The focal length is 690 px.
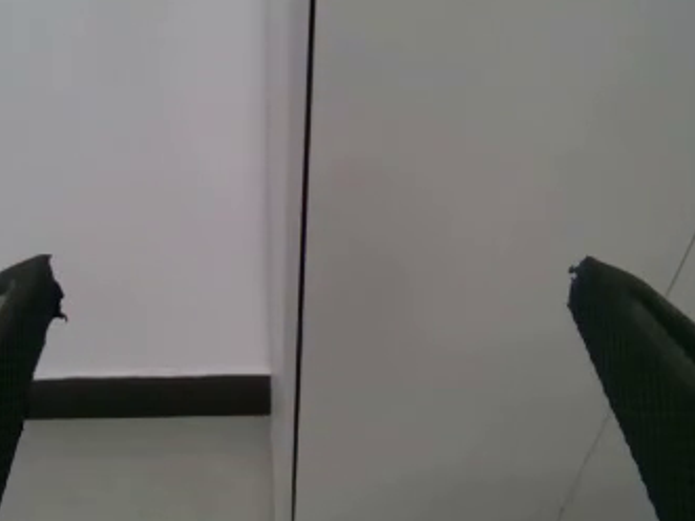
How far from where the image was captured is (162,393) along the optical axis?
0.878m

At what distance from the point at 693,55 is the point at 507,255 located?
0.158 m

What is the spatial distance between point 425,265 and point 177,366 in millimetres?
499

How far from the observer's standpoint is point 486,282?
0.497m

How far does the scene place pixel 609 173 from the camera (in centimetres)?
46.0

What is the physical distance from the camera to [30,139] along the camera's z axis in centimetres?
67.7

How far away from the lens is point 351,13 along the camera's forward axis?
0.371 metres

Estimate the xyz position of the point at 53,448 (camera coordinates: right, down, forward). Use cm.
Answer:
(-39.5, 25.2, 85.1)

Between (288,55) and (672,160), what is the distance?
0.839 feet

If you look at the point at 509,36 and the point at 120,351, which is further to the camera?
the point at 120,351

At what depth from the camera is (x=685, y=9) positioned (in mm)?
404

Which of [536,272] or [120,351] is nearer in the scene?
[536,272]

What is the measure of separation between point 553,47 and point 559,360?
0.260 metres

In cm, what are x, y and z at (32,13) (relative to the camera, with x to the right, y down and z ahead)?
(-29.7, -23.3, 61.8)

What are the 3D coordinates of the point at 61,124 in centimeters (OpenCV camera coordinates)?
(-29.5, -14.0, 67.5)

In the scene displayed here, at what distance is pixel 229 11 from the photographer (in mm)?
647

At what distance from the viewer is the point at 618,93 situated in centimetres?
42.7

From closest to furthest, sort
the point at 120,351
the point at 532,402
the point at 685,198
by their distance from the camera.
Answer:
1. the point at 685,198
2. the point at 532,402
3. the point at 120,351

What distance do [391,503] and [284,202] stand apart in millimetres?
355

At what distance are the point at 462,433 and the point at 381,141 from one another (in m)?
0.298

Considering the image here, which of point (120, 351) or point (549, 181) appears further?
point (120, 351)

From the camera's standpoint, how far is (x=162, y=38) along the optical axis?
0.650 metres

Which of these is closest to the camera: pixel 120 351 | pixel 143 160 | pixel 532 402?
pixel 532 402
